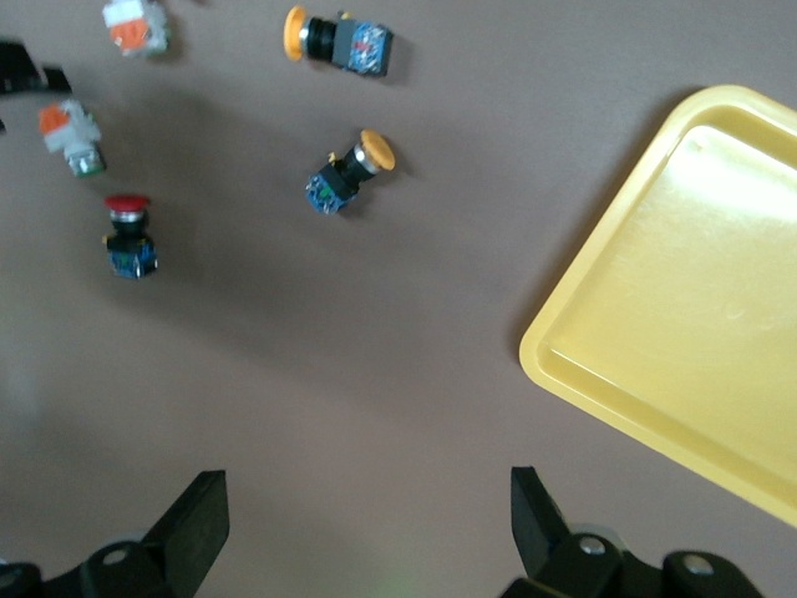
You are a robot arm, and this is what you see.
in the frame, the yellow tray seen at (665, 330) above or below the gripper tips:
above
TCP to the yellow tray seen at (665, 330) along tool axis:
24 cm
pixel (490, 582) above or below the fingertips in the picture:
below
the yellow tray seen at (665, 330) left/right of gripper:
right
